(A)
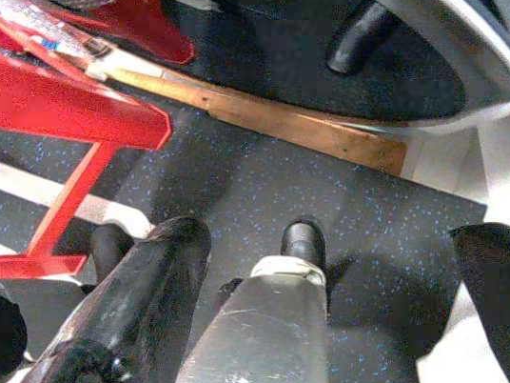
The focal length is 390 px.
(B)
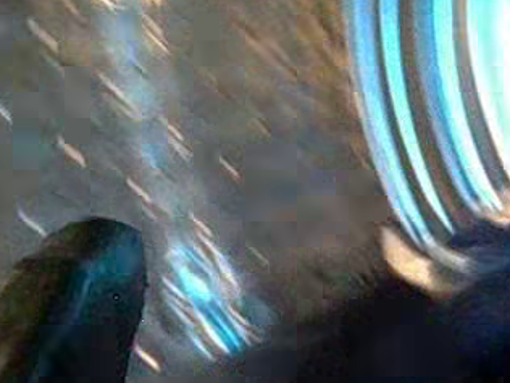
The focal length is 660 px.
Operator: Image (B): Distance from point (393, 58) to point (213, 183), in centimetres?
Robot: about 14.8 cm
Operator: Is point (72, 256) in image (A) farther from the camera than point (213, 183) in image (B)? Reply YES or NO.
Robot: YES
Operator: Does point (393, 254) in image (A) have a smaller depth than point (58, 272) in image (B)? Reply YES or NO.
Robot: NO
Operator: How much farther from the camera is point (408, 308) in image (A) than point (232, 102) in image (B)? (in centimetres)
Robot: 18.1 cm
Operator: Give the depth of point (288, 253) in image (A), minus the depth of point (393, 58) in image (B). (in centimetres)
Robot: 14.0 cm
